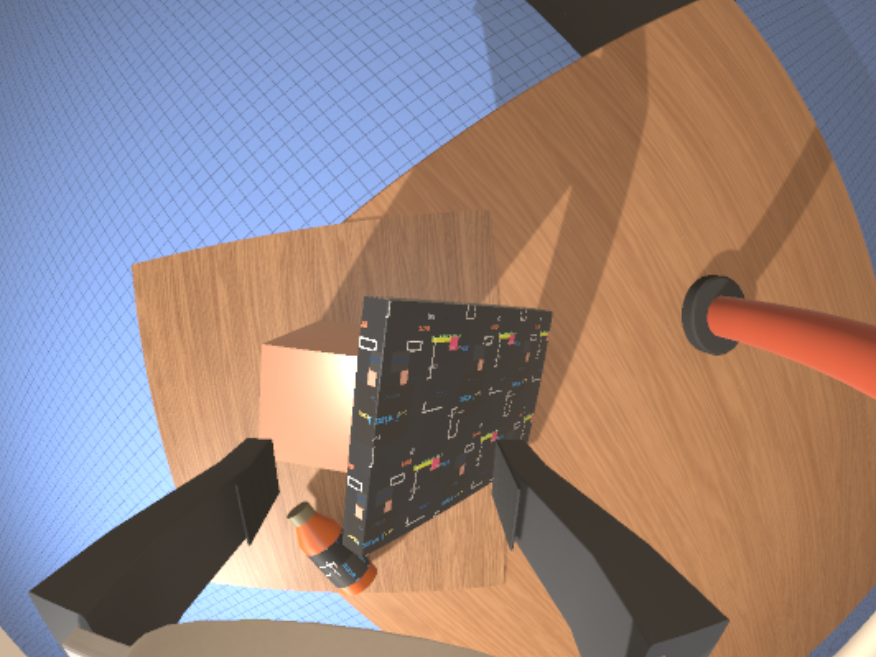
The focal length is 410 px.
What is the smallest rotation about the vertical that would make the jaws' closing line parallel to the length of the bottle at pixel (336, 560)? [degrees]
Roughly 57 degrees.

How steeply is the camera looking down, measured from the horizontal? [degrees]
Roughly 83 degrees.

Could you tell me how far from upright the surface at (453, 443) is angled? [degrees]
Roughly 38 degrees.

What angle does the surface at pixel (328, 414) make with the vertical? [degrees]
Roughly 90 degrees.

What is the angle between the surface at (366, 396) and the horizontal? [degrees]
Roughly 38 degrees.

